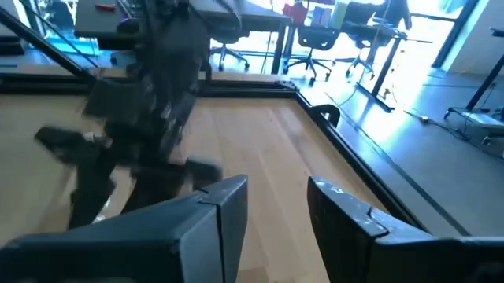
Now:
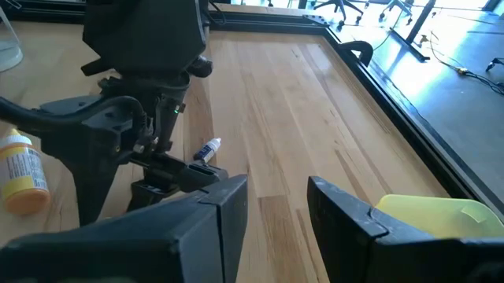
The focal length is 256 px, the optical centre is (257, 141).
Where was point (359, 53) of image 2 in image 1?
[328, 114]
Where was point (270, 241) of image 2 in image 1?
out of view
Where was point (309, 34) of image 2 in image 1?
[282, 98]
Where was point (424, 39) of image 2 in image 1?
[387, 92]
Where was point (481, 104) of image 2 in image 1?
[445, 148]
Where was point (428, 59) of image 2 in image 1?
[393, 109]
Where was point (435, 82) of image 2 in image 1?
[401, 129]
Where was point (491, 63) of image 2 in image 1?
[447, 111]
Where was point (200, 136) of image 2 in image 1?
hidden
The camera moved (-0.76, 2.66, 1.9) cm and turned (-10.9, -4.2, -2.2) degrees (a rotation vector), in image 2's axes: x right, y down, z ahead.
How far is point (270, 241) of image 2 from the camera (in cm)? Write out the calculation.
In image 1: out of view, so can't triangulate
Estimated depth ≈ 28.2 cm
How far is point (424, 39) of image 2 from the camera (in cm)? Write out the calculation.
In image 1: (387, 92)
Lens distortion: small
With the camera's turn undone = (387, 92) rotated by (10.9, 4.2, 2.2) degrees = (423, 42)
Parallax in y = 42 − 39 = 3 px, too small to triangulate
Estimated depth ≈ 297.9 cm
